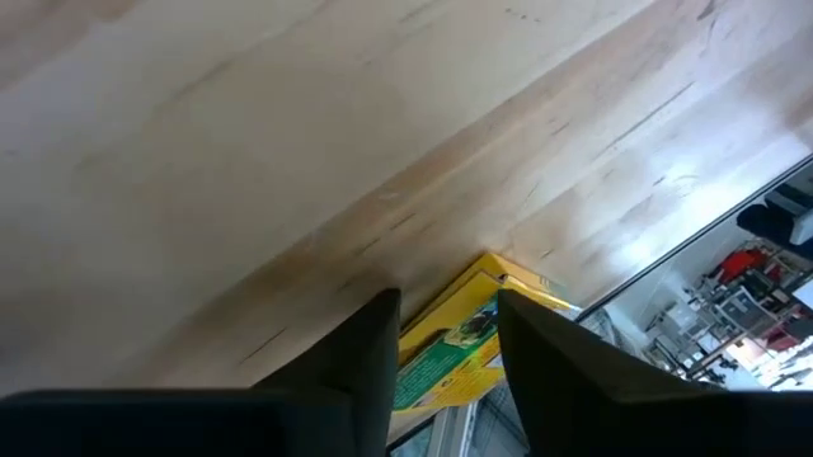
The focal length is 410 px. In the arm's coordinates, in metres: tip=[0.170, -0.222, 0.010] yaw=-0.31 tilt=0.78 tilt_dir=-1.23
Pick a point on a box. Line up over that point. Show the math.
Box: pixel (459, 345)
Spot straight below the gripper: (427, 275)
Gap right in the image ~ 0.006 m
Gap up in the image ~ -0.036 m
Image right, in the arm's axes = (cos(yaw), sin(yaw)) = (cos(-0.31), sin(-0.31)) = (0.952, -0.305)
Image up, in the arm's axes = (-sin(yaw), cos(yaw)) = (0.305, 0.952)
Move = gap right * image right + gap up * image up = 0.006 * (0.952, -0.305) + (-0.036) * (0.305, 0.952) = (-0.005, -0.036) m
Target = tip + move = (0.170, -0.222) + (-0.005, -0.036) = (0.165, -0.258) m
Length of the move = sqrt((-0.005)**2 + (-0.036)**2) = 0.036 m
Already lined up (within 0.02 m)? 0.036 >= 0.02, so no
